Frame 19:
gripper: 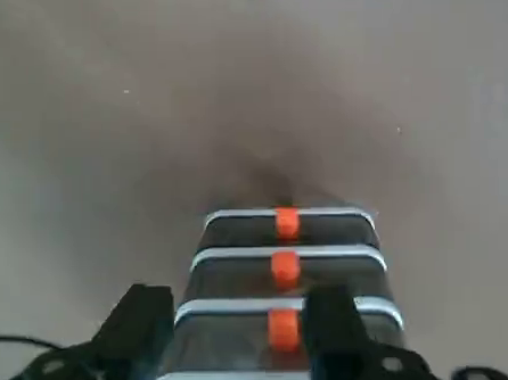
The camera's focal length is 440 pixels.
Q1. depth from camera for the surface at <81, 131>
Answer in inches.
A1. around 12.8 inches

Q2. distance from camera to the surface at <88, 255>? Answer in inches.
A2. around 15.0 inches

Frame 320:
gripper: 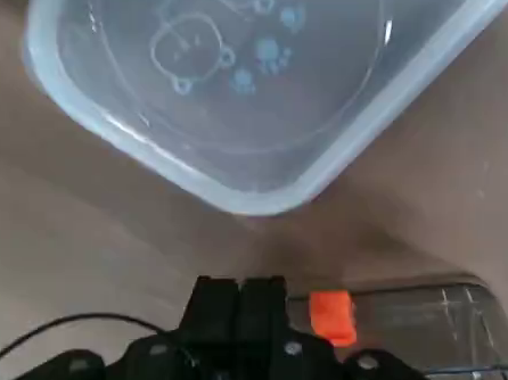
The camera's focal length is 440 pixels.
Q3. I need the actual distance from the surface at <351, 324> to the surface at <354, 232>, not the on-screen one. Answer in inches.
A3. around 1.4 inches

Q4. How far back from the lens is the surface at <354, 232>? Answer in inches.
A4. around 6.9 inches

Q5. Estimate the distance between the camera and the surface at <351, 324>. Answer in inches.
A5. around 6.9 inches

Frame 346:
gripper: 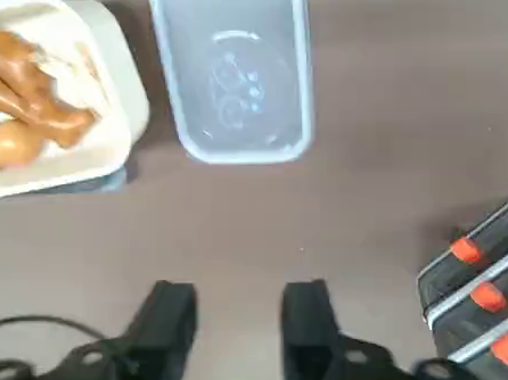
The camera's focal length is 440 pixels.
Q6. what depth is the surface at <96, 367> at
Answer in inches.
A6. around 3.9 inches

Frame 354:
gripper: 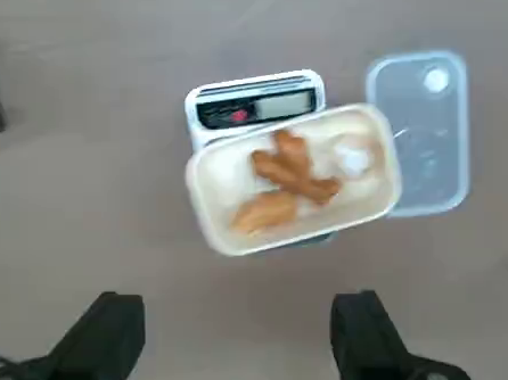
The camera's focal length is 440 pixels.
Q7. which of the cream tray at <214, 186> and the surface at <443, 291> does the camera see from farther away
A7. the surface at <443, 291>

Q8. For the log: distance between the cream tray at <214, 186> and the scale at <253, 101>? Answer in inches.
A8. around 4.0 inches

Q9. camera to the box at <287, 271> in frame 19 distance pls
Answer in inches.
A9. around 10.5 inches

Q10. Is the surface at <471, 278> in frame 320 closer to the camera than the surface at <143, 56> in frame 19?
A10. yes

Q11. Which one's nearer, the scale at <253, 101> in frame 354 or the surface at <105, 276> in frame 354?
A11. the scale at <253, 101> in frame 354

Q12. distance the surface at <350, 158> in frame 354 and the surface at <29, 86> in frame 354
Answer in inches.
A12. around 14.5 inches

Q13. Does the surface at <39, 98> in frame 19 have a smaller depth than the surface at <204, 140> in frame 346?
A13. yes

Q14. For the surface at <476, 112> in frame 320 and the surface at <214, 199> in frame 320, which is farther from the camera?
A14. the surface at <214, 199> in frame 320

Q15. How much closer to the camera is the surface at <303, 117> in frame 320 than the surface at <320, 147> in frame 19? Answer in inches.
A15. 6.6 inches

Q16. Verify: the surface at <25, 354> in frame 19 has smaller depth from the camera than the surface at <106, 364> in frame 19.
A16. no

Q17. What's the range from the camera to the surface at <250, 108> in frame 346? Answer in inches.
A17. around 13.9 inches

